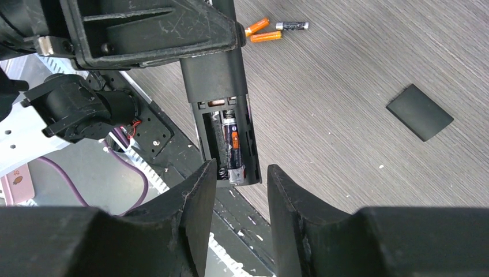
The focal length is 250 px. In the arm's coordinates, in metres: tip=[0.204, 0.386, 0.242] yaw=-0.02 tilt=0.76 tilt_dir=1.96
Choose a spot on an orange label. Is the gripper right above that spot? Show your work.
Orange label: pixel (234, 133)
Spot straight below the gripper: (248, 161)
Offset right in the picture ≈ -0.008 m
Offset up in the picture ≈ 0.019 m
Picture right, in the arm's axes = (cos(yaw), sin(yaw)) = (cos(-0.02), sin(-0.02)) = (1.000, -0.020)
Picture up, in the arm's axes = (-sin(yaw), cos(yaw)) = (0.020, 1.000)
Move = offset right * picture right + offset up * picture up = -0.008 * (1.000, -0.020) + 0.019 * (0.020, 1.000) = (-0.008, 0.019) m
Goal = tip + move = (0.204, 0.386) + (-0.008, 0.019) = (0.196, 0.405) m
Length of the move = sqrt((-0.008)^2 + 0.019^2) = 0.021 m
Lined up (within 0.02 m)? 0.021 >= 0.02, so no
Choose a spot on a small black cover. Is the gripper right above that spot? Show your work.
Small black cover: pixel (413, 108)
Spot straight below the gripper: (248, 161)
Offset right in the picture ≈ 0.137 m
Offset up in the picture ≈ 0.026 m
Picture right, in the arm's axes = (cos(yaw), sin(yaw)) = (cos(-0.02), sin(-0.02)) = (1.000, -0.020)
Picture up, in the arm's axes = (-sin(yaw), cos(yaw)) = (0.020, 1.000)
Move = offset right * picture right + offset up * picture up = 0.137 * (1.000, -0.020) + 0.026 * (0.020, 1.000) = (0.138, 0.023) m
Goal = tip + move = (0.204, 0.386) + (0.138, 0.023) = (0.342, 0.409) m
Length of the move = sqrt(0.138^2 + 0.023^2) = 0.140 m
Lined up (within 0.02 m)? 0.140 >= 0.02, so no
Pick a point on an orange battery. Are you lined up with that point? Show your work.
Orange battery: pixel (272, 36)
Spot straight below the gripper: (248, 161)
Offset right in the picture ≈ -0.039 m (as if seen from straight overhead; perspective puts the point's pixel right of the landing spot)
Offset up in the picture ≈ 0.117 m
Picture right, in the arm's axes = (cos(yaw), sin(yaw)) = (cos(-0.02), sin(-0.02)) = (1.000, -0.020)
Picture up, in the arm's axes = (-sin(yaw), cos(yaw)) = (0.020, 1.000)
Move = offset right * picture right + offset up * picture up = -0.039 * (1.000, -0.020) + 0.117 * (0.020, 1.000) = (-0.037, 0.118) m
Goal = tip + move = (0.204, 0.386) + (-0.037, 0.118) = (0.167, 0.504) m
Length of the move = sqrt((-0.037)^2 + 0.118^2) = 0.124 m
Lined up (within 0.02 m)? 0.124 >= 0.02, so no
